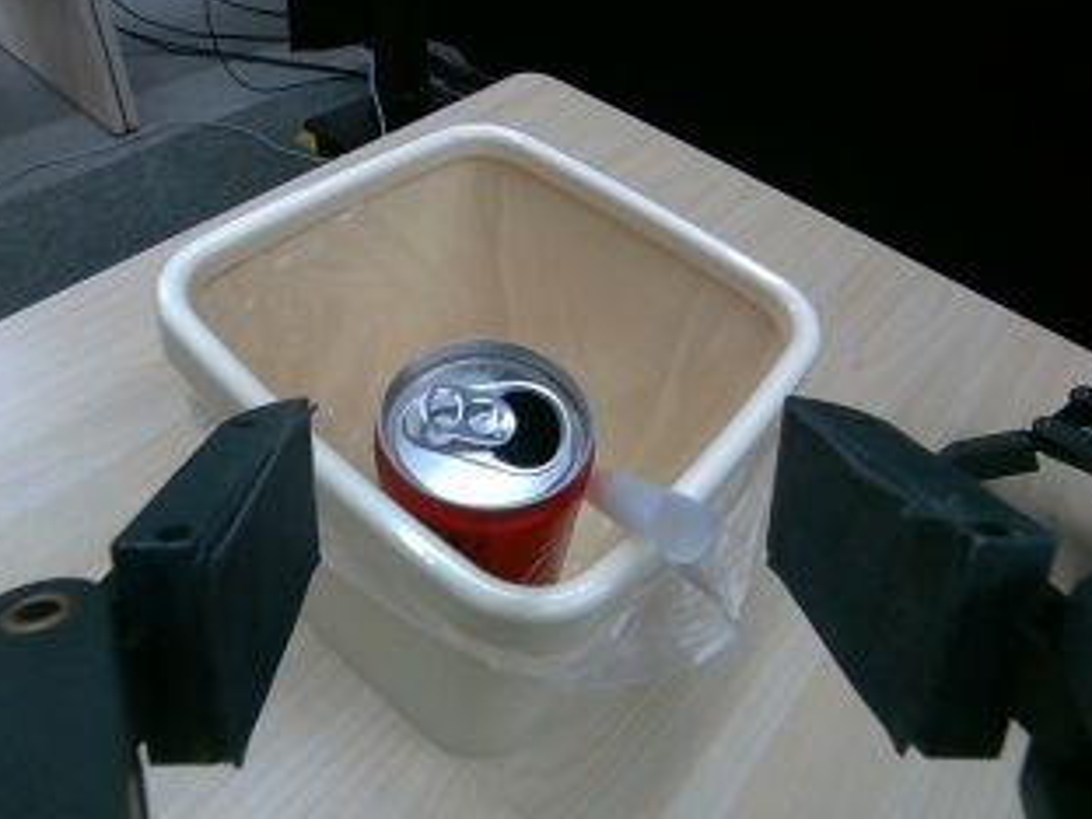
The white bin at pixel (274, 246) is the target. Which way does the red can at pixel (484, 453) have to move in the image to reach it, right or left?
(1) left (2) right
1
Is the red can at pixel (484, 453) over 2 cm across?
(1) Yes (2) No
1
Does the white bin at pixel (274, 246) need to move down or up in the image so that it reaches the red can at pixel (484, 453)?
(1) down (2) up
1
